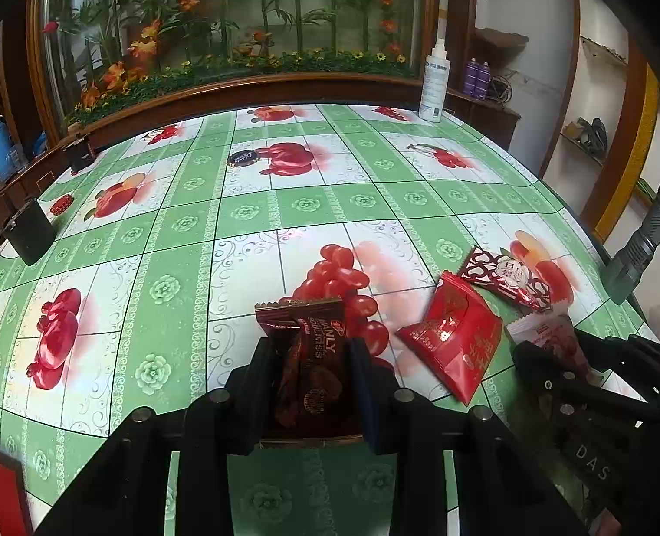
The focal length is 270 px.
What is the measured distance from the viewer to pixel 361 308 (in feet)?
0.49

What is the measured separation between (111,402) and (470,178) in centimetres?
38.4

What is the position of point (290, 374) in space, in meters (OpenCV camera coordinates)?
(-0.015, 0.042, 0.100)

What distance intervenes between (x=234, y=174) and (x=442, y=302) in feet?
0.73

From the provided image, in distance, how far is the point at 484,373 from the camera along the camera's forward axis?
0.11 meters

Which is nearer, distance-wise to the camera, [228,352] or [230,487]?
[230,487]

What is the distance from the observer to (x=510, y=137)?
114.1cm

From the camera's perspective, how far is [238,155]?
0.894 feet

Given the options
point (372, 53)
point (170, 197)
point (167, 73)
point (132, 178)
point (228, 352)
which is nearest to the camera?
point (228, 352)

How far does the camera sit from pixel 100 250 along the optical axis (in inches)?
6.62

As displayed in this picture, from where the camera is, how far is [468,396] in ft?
0.34

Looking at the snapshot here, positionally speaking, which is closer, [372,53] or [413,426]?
[413,426]

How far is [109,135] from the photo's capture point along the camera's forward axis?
2.416 ft

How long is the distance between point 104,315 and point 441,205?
285 millimetres

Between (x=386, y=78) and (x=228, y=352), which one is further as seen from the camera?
(x=386, y=78)

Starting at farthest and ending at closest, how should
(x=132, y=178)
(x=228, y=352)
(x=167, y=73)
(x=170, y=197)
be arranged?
(x=167, y=73) → (x=132, y=178) → (x=170, y=197) → (x=228, y=352)

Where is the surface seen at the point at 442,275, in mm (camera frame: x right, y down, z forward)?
(72, 4, 159)

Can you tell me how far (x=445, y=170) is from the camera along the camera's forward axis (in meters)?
0.28

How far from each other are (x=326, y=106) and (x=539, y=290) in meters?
0.44

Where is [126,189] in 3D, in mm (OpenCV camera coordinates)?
(-234, -95, 236)

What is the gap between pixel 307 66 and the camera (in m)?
0.90

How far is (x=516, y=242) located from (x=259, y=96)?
1.04 meters
